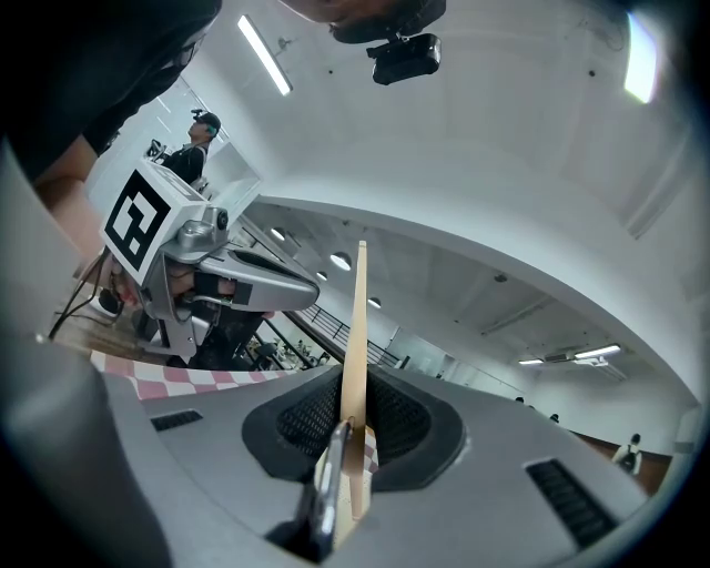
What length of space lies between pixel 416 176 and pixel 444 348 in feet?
18.240

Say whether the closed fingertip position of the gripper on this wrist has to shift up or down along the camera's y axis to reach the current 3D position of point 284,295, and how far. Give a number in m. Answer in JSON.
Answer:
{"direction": "up", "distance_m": 0.041}

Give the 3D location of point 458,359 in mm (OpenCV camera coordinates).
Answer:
(3596, 2629, 4854)

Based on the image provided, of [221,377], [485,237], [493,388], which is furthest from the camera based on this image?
[493,388]

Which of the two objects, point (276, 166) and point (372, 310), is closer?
point (276, 166)

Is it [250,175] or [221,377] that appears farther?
[250,175]

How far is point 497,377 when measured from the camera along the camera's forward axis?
4045 mm

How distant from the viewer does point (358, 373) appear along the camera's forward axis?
9.4 cm

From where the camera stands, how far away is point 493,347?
451.4 centimetres

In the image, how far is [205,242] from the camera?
0.121 metres

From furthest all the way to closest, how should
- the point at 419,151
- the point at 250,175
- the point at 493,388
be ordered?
the point at 493,388 > the point at 250,175 > the point at 419,151

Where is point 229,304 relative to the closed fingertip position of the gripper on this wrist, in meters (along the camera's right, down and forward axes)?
(-0.098, -0.034, 0.018)

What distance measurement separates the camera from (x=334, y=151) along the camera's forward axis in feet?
8.589

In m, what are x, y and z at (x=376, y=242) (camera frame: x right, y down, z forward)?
(0.684, -1.131, 4.657)

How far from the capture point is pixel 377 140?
7.558ft

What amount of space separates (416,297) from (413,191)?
523.2 cm

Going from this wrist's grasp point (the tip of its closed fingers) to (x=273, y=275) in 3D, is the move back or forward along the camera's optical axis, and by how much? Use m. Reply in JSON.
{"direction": "forward", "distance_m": 0.035}

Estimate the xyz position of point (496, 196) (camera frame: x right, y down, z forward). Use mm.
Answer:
(1334, -793, 1178)

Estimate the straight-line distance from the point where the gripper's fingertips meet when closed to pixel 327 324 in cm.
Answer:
789.3

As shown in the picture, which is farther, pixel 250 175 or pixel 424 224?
pixel 250 175

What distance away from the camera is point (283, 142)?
266.2 cm

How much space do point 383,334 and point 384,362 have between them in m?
1.145

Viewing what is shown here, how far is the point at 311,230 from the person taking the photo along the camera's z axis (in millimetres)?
6001

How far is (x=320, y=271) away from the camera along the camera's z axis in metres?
7.862

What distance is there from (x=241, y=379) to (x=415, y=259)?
4.364 meters

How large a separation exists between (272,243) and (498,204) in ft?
23.018

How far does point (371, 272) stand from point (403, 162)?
15.199 ft
